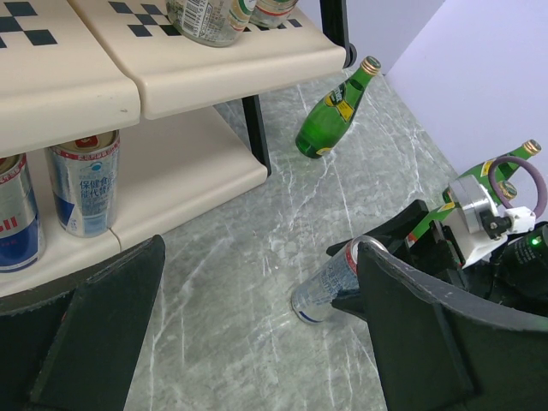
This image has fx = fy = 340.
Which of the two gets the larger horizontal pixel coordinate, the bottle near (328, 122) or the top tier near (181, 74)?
the bottle
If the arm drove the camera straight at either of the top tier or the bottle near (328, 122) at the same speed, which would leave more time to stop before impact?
the bottle
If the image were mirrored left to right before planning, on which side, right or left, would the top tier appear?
right
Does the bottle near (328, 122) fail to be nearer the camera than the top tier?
yes
